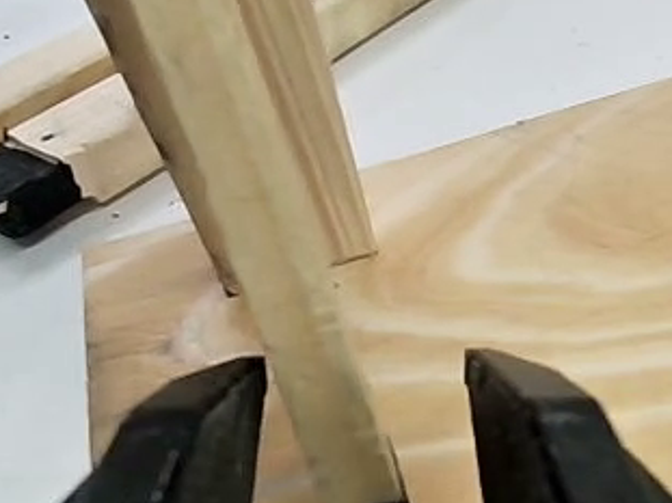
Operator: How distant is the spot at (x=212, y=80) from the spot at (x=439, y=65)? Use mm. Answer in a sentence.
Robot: In the real scene, the spot at (x=439, y=65) and the spot at (x=212, y=80) are separated by 188 millimeters, point to point.
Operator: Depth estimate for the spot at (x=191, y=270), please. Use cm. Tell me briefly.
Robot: The spot at (x=191, y=270) is at a depth of 16.7 centimeters.
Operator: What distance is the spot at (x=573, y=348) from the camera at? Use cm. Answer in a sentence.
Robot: The distance between the lens and the spot at (x=573, y=348) is 13.1 centimeters.
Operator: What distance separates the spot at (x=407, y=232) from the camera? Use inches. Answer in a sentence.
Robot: The spot at (x=407, y=232) lies at roughly 6.5 inches from the camera.
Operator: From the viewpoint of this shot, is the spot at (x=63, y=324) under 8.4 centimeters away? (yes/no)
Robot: no
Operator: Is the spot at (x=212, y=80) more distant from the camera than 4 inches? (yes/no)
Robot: no
